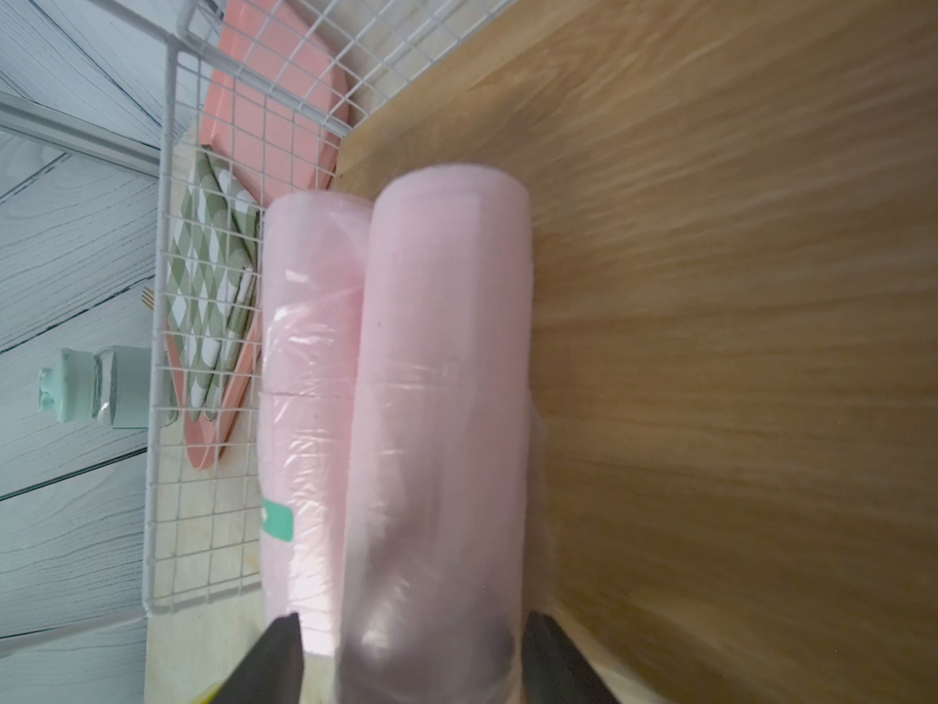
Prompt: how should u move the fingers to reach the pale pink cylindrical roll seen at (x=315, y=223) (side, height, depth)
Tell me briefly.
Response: About 3.0 cm left, 7.5 cm up and 6.3 cm forward.

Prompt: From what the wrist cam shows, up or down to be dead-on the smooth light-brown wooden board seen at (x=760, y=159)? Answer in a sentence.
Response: Shift up.

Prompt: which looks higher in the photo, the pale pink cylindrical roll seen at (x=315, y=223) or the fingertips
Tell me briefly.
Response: In the photo, the pale pink cylindrical roll seen at (x=315, y=223) appears higher than the fingertips.

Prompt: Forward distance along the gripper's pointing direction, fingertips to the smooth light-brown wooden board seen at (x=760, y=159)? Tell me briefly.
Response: 2.9 cm from the fingertips.

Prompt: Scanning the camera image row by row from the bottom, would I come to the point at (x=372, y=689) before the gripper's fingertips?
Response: Yes.

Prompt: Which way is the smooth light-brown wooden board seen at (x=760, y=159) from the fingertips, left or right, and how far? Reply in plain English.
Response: 6.7 cm right to line up with the smooth light-brown wooden board seen at (x=760, y=159).

